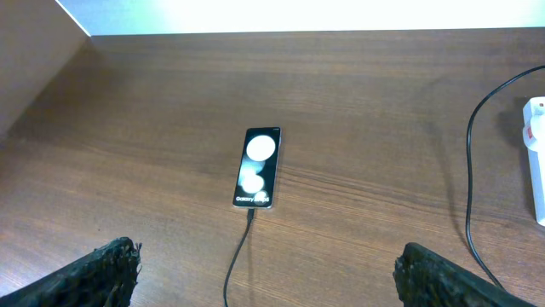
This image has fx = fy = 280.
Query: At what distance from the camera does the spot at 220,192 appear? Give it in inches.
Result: About 20 inches.
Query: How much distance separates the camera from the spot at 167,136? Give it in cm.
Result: About 61 centimeters.
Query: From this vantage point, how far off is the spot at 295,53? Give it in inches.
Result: About 26 inches.
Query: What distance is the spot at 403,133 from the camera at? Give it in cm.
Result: About 48 centimeters.
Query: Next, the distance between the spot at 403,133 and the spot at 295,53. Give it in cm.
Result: About 32 centimeters.
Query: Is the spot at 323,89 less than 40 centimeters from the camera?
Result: No.
